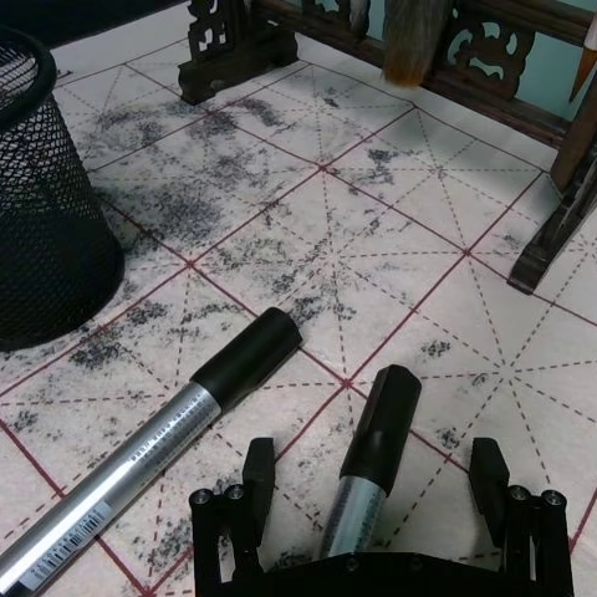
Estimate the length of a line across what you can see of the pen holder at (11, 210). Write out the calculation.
Actual size: about 11.9 cm
Edges: (39, 42), (39, 343)
Apparent size = 343 - 42 = 301 px
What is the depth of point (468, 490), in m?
0.182
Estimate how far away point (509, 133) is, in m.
0.337
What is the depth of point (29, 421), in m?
0.189
